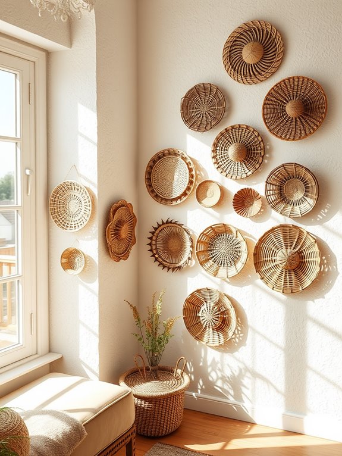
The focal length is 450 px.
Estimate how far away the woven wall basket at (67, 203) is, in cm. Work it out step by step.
Edge pixels: (69, 180), (69, 232)
Physical size ≈ 31.5 cm
Size in the image = 232 - 180 = 52 px
Distance from the camera = focal length · physical size / size in the image = 450 · 31.5 / 52 = 272.6 cm
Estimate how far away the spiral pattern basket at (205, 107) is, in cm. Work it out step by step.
Edge pixels: (203, 82), (203, 132)
Physical size ≈ 31.9 cm
Size in the image = 132 - 82 = 50 px
Distance from the camera = focal length · physical size / size in the image = 450 · 31.9 / 50 = 287.1 cm
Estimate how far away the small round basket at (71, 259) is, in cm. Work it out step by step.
Edge pixels: (73, 247), (73, 275)
Physical size ≈ 17.0 cm
Size in the image = 275 - 247 = 28 px
Distance from the camera = focal length · physical size / size in the image = 450 · 17.0 / 28 = 273.2 cm
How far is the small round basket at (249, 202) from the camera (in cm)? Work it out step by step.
Edge pixels: (247, 187), (247, 218)
Physical size ≈ 19.0 cm
Size in the image = 218 - 187 = 31 px
Distance from the camera = focal length · physical size / size in the image = 450 · 19.0 / 31 = 275.8 cm
